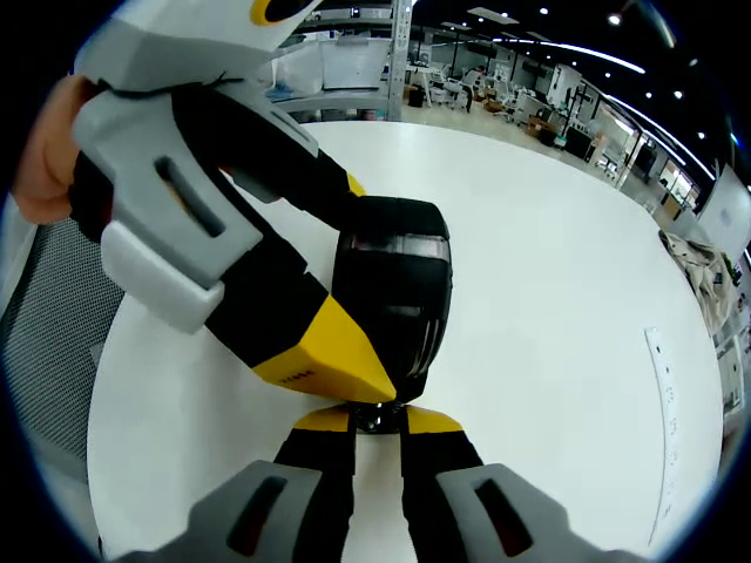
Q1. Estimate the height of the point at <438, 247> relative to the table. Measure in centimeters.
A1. 8.4 cm

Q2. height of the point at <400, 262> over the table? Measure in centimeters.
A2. 8.2 cm

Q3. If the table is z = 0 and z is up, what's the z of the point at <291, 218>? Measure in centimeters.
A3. 0.0 cm

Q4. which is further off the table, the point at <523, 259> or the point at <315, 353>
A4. the point at <315, 353>

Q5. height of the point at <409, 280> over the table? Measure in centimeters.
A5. 7.9 cm

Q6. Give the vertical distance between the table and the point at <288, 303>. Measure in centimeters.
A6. 9.3 cm

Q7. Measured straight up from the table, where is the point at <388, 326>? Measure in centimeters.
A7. 7.0 cm

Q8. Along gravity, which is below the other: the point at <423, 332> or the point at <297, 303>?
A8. the point at <423, 332>

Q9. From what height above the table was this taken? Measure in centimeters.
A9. 14.2 cm

